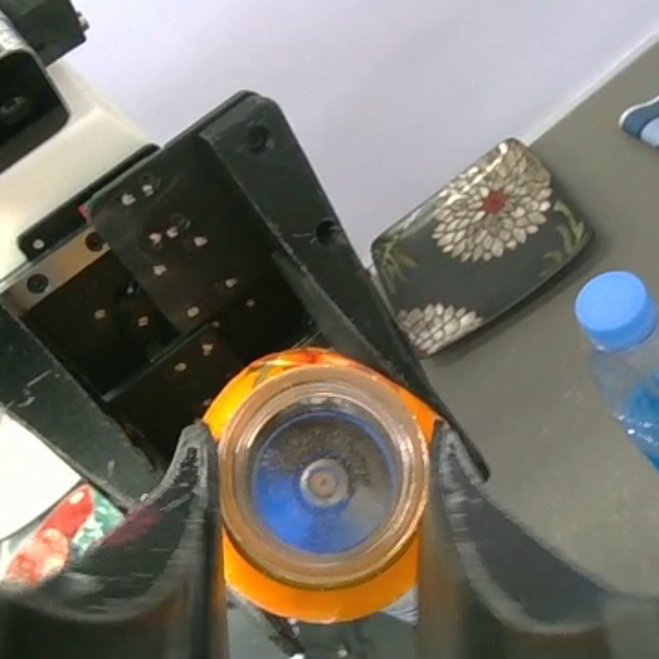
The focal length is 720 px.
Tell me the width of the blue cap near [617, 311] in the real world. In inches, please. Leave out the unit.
1.2
